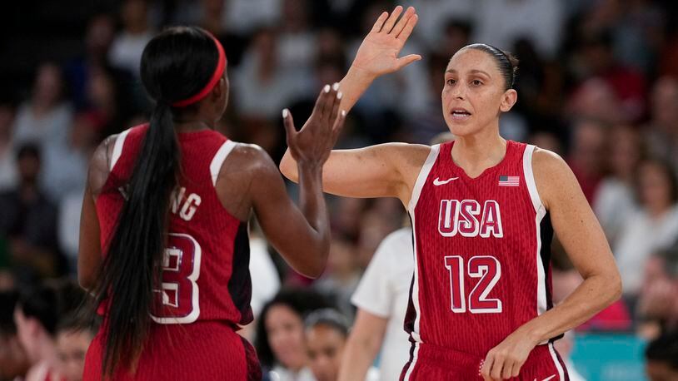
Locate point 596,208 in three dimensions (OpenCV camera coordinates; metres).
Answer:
(2.20, 0.15, 20.44)

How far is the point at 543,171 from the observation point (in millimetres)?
9008

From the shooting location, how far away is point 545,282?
29.5 ft

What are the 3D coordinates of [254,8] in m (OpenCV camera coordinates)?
(-0.91, -1.96, 25.83)

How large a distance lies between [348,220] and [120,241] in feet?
44.4

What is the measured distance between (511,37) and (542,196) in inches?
580

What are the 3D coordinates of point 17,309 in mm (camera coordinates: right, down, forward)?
(-1761, 649, 13109)

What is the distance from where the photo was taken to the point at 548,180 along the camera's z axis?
8961 millimetres

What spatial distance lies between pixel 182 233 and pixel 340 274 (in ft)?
37.9

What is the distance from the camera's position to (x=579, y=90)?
2270 cm

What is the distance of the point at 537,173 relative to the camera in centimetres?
901

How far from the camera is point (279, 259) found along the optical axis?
66.0 ft

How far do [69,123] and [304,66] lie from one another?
2608mm

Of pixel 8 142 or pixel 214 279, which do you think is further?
pixel 8 142

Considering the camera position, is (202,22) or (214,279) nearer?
(214,279)

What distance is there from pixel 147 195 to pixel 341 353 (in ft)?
20.4

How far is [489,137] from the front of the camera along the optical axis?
9.27 m

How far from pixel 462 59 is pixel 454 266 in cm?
83

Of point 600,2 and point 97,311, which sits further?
point 600,2

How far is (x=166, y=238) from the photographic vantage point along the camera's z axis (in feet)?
25.7

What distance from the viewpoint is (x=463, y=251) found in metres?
8.92
